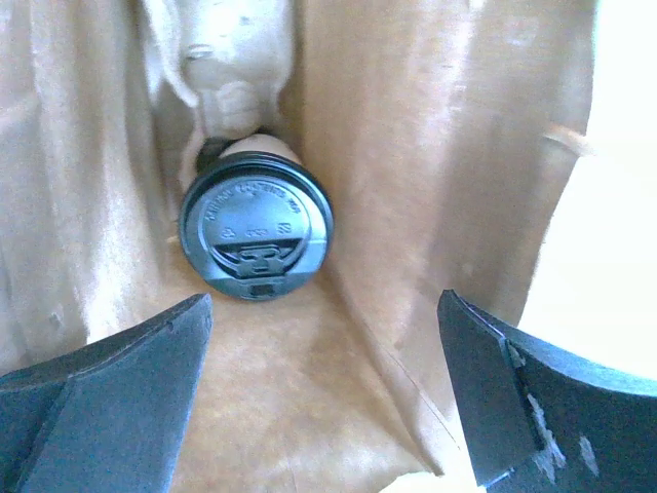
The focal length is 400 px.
Range to the spot at [600, 442] (mm)? Just the number.
61
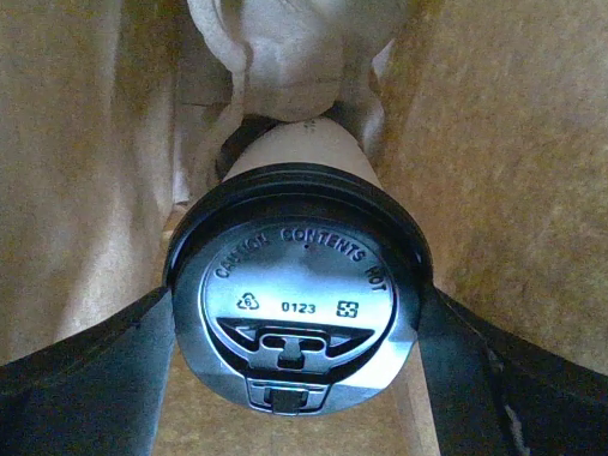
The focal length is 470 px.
Range to the spot at [215, 346] (mm)? Just the number.
133
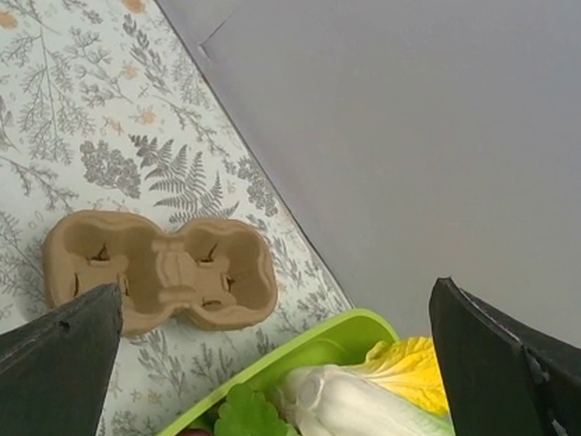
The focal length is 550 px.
Range to the spot at [256, 206] (mm)? Just the number.
662
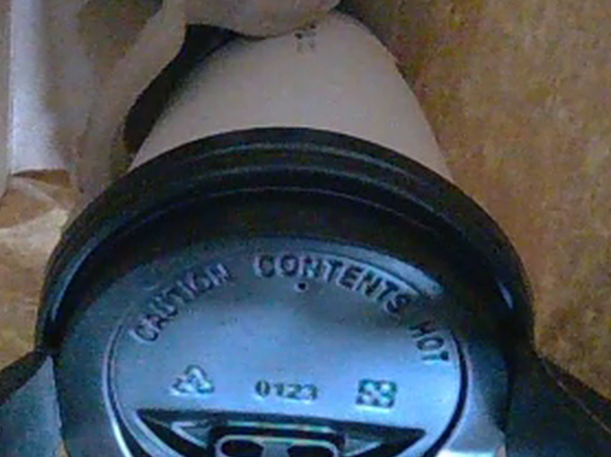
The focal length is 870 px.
Range to the spot at [38, 82] (mm)? Just the number.
243
